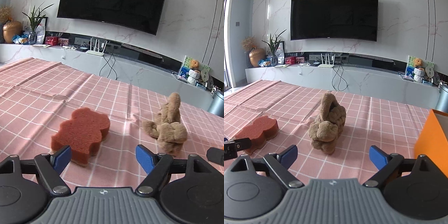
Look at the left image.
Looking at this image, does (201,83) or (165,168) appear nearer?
(165,168)

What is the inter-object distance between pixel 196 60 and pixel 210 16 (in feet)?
2.171

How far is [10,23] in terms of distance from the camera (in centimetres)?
138.3

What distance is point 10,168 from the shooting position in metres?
0.071

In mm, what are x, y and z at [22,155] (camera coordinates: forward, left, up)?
(197, 147, -71)

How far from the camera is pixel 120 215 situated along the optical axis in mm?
46

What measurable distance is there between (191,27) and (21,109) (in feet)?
6.113

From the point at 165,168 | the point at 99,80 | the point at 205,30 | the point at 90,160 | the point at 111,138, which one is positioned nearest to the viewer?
the point at 165,168

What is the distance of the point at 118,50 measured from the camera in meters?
1.636

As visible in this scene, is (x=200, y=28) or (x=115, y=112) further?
(x=200, y=28)

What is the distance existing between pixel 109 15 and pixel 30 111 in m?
1.521

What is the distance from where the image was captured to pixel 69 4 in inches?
52.37

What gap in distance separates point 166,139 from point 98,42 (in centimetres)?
159.9

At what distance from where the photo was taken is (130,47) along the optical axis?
1603 millimetres

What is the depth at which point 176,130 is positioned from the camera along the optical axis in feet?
0.860

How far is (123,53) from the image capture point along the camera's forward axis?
1.650 metres

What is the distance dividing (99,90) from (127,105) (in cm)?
11.0

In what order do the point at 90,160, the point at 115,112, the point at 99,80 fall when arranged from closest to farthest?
the point at 90,160 < the point at 115,112 < the point at 99,80

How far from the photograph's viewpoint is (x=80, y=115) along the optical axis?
27.5cm

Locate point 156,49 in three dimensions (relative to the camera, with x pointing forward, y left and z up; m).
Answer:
(1.558, -0.539, 0.734)

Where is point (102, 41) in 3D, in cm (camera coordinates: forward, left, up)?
(159.0, 10.1, 84.7)

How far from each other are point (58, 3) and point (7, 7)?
34.24 inches

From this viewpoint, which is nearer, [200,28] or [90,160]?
[90,160]
